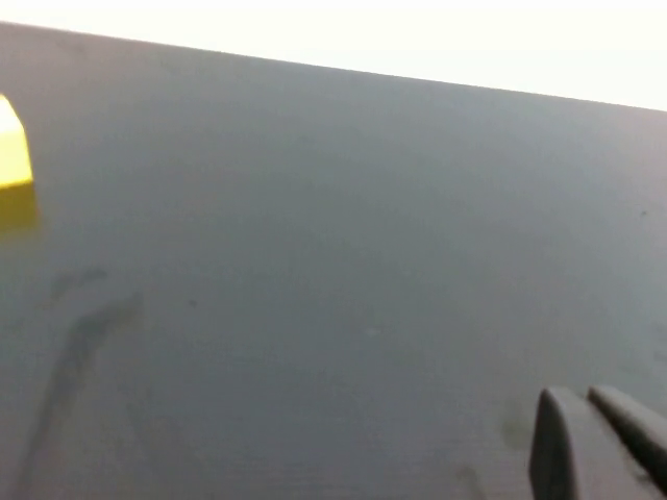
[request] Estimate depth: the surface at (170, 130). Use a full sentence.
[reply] The range from the camera to the surface at (170, 130) is 46.1 cm.
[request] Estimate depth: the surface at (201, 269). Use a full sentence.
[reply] The range from the camera to the surface at (201, 269) is 34.9 cm.
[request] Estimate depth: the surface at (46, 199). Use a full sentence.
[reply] The range from the camera to the surface at (46, 199) is 36.9 cm.
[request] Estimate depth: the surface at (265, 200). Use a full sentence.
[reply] The range from the camera to the surface at (265, 200) is 41.2 cm.
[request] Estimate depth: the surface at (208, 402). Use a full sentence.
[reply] The range from the camera to the surface at (208, 402) is 28.1 cm.
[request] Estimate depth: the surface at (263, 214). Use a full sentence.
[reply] The range from the camera to the surface at (263, 214) is 40.0 cm.
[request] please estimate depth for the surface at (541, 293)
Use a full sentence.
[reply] The surface at (541, 293) is at a depth of 38.0 cm.
